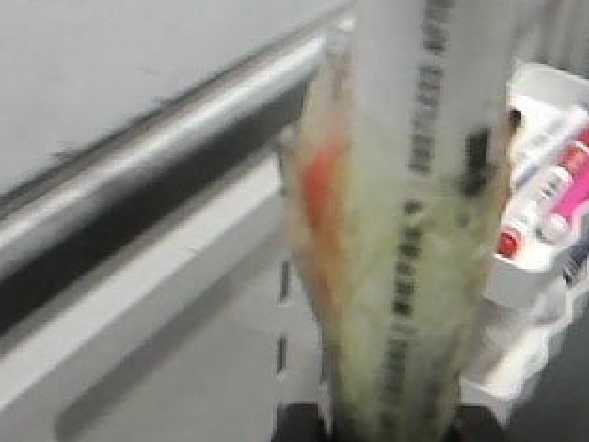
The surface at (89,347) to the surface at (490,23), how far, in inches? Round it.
8 in.
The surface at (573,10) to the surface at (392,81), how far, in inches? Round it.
21 in.
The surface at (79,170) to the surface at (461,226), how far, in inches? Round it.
6 in.
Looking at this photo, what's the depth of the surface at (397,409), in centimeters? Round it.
10 cm.
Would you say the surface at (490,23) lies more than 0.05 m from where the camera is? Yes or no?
Yes.
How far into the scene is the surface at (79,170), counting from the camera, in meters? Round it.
0.23 m.
